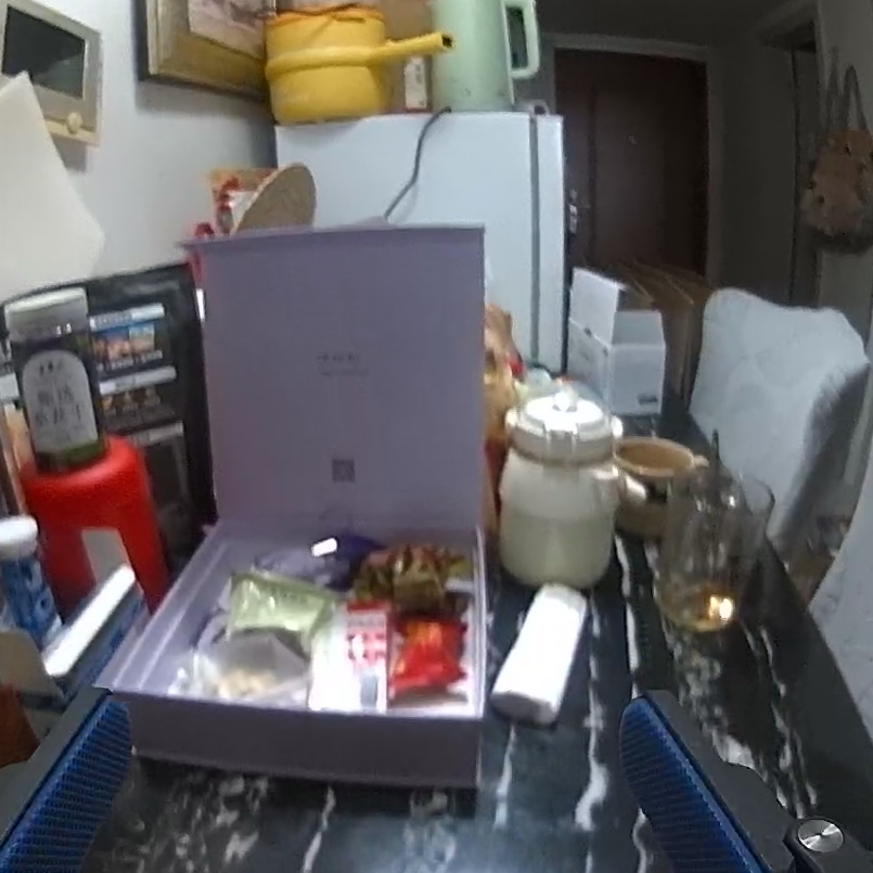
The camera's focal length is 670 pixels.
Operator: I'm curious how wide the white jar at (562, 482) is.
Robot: Maybe 9.3 centimeters.
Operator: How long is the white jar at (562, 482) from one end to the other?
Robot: close to 15.9 centimeters
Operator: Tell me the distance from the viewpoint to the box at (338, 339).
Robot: Roughly 50.6 centimeters.
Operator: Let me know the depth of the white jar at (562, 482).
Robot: 49.2 centimeters, roughly.
